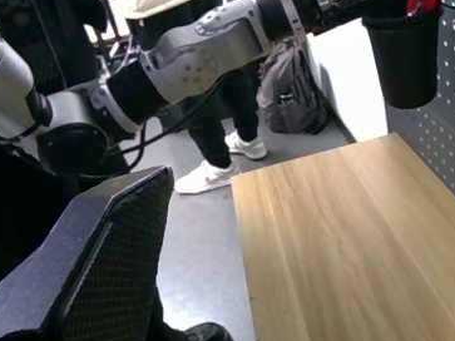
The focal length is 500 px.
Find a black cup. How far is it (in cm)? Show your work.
Position in the image: (401, 39)
Edge pixels: (371, 42), (436, 46)
Span in pixels = √((436 − 371)² + (46 − 42)²) = 65 px
Real span ≈ 6.0 cm
Depth = focal length × real span / span in pixels = 500 × 6.0 / 65 = 46.2 cm
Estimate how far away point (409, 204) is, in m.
0.647
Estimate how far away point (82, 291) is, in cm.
6.4
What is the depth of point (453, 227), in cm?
58.5
